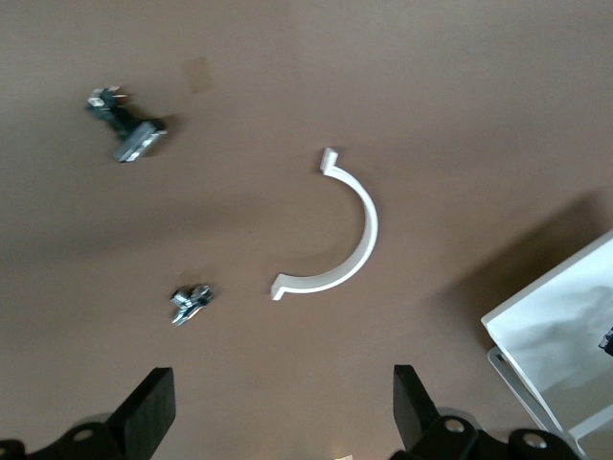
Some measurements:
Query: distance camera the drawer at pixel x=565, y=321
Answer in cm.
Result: 50.9 cm
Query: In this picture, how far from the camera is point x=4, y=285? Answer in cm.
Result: 41.9 cm
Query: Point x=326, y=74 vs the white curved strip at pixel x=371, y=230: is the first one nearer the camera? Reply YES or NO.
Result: YES
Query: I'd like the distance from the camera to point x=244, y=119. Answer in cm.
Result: 38.1 cm
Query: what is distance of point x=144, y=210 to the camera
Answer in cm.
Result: 40.6 cm
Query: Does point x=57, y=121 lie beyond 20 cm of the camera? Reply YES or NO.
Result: YES
